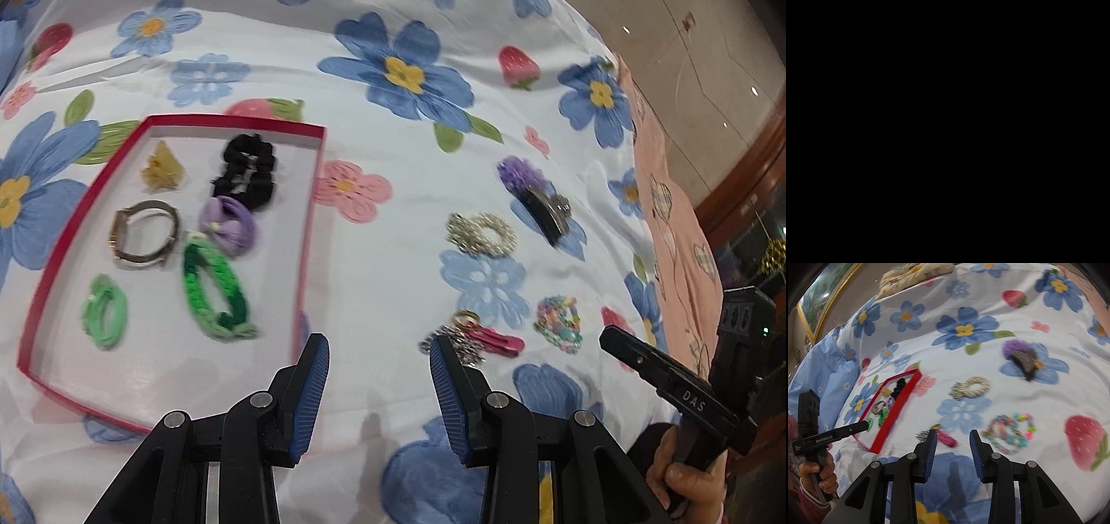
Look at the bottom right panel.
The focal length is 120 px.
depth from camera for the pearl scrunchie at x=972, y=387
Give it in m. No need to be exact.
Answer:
0.27 meters, roughly.
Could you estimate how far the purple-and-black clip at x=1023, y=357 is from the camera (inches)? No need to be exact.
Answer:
That's 9 inches.
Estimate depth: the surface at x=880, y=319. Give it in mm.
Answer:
That's 463 millimeters.
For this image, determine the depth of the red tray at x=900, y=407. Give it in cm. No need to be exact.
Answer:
Somewhere near 32 centimeters.
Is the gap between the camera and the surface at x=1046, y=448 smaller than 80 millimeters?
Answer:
Nope.
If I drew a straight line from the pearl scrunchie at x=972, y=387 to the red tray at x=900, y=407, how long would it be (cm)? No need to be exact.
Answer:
Just about 20 centimeters.
